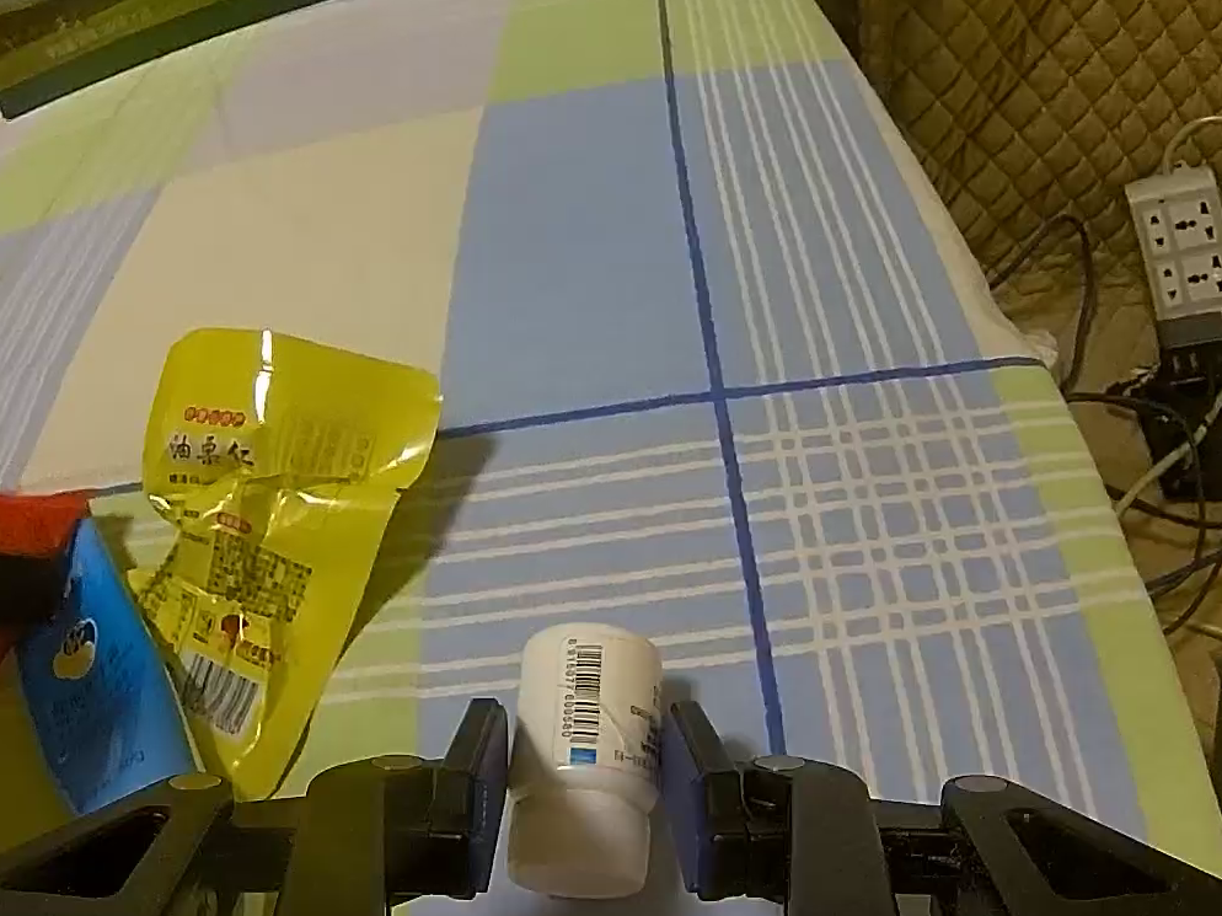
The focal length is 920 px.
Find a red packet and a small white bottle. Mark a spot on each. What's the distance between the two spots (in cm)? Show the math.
Red packet: at (9, 521), depth ≈ 21.0 cm
Small white bottle: at (589, 683), depth ≈ 14.1 cm
Difference in the image plane ≈ 15.7 cm
Depth difference = 21.0 - 14.1 = 6.9 cm
Straight-line distance = sqrt(difference in the image plane^2 + depth difference^2) = sqrt(15.7^2 + 6.9^2) = 17.1 cm
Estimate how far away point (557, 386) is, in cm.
24.8
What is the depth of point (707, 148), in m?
0.305
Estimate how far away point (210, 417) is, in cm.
21.5
